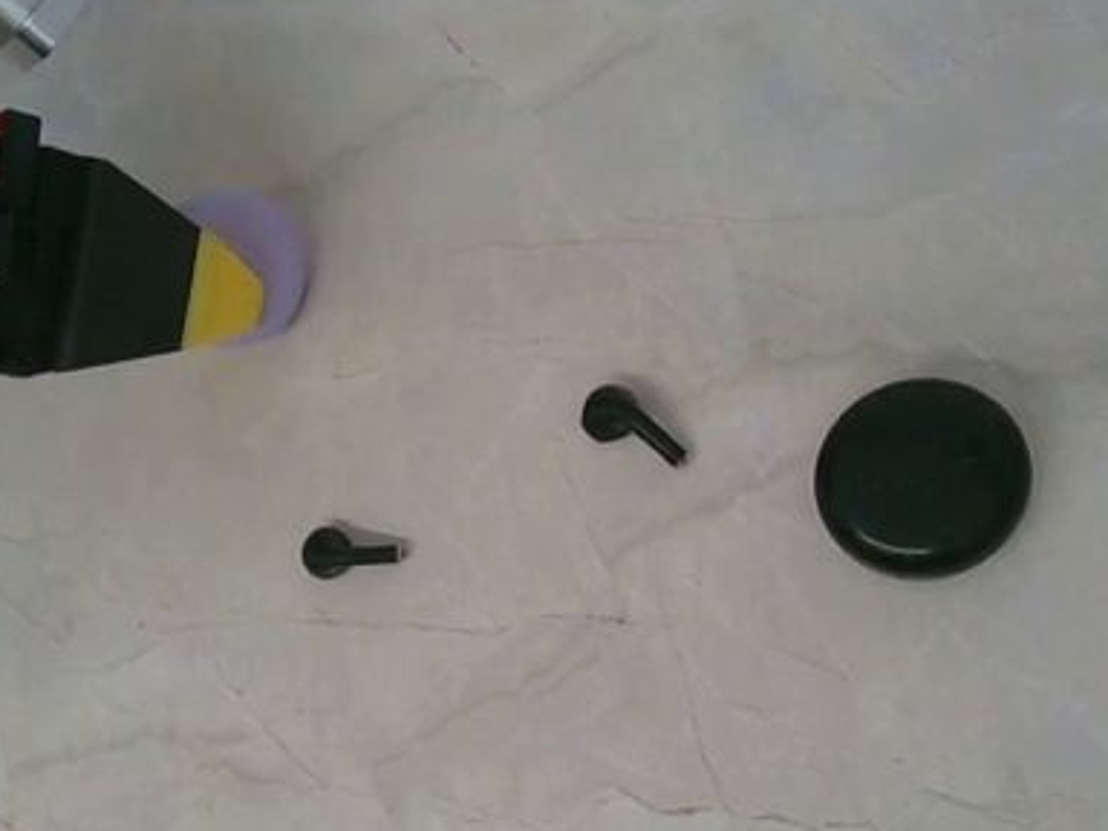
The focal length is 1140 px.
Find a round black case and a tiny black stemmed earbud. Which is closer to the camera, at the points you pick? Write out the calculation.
Round black case: at (921, 474), depth ≈ 26.8 cm
Tiny black stemmed earbud: at (633, 419), depth ≈ 31.1 cm
Compare the depths: 26.8 < 31.1
Closer to the camera: round black case
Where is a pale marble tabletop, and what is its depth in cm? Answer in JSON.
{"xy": [1071, 134], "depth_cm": 28.3}
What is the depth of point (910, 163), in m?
0.300
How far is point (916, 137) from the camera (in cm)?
30.0
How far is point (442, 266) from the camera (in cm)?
35.9
